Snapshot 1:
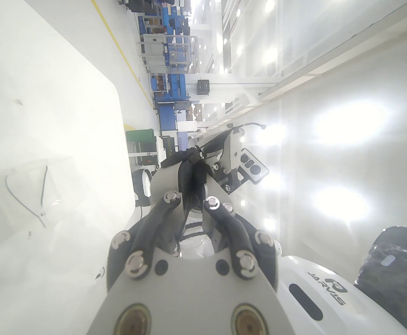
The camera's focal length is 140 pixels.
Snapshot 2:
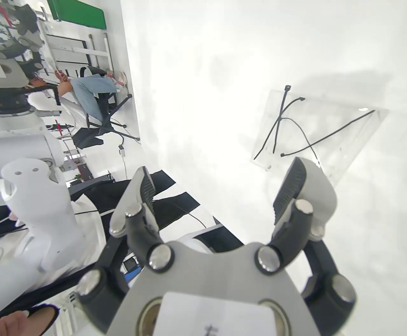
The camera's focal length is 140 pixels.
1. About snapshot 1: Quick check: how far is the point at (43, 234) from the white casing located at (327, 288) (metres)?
0.56 meters
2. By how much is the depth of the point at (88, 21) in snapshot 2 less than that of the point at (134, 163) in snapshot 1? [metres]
1.18 meters
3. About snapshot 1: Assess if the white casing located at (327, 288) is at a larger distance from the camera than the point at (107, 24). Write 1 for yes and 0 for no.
0
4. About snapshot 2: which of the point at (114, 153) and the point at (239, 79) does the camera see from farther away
The point at (114, 153)
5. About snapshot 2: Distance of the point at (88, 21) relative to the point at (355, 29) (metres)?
2.74 meters
